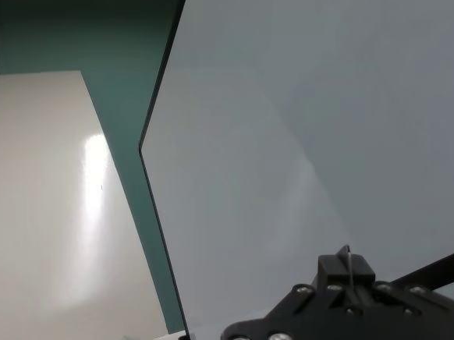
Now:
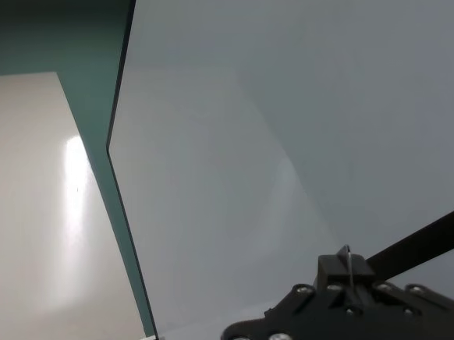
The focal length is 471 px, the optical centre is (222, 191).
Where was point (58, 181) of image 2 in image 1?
[82, 178]
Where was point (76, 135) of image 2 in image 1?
[99, 133]
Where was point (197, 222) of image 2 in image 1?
[242, 222]
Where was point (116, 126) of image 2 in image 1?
[151, 127]
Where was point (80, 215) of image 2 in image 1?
[104, 212]
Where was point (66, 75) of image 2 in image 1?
[88, 74]
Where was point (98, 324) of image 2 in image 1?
[122, 320]
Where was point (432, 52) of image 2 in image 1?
out of view
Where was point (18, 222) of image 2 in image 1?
[44, 218]
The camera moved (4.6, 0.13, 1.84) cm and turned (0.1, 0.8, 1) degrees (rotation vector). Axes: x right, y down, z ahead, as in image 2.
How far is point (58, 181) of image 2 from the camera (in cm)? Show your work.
Same point in image 1: (82, 178)
Lens distortion: small
Without the rotation = (82, 178) rotated by (-0.1, -0.8, -1) degrees = (75, 181)
Disparity in x = 75 - 58 = 17 px
Pixels from centre = 75 - 222 = -147 px
Depth = (focal length × move right - pixels from centre × move ahead) / disparity = (471 × 4.6 - (-147) × 1.84) / 17 = (2166.6 - (-270.48)) / 17 = 2437.08 / 17 = 143.4 cm
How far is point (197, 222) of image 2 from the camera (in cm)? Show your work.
Same point in image 1: (242, 222)
Lens distortion: small
Without the rotation = (242, 222) rotated by (-0.1, -0.8, -1) degrees = (236, 223)
Disparity in x = 236 - 197 = 39 px
Pixels from centre = 236 - 222 = 14 px
Depth = (focal length × move right - pixels from centre × move ahead) / disparity = (471 × 4.6 - 14 × 1.84) / 39 = (2166.6 - 25.76) / 39 = 2140.84 / 39 = 54.9 cm
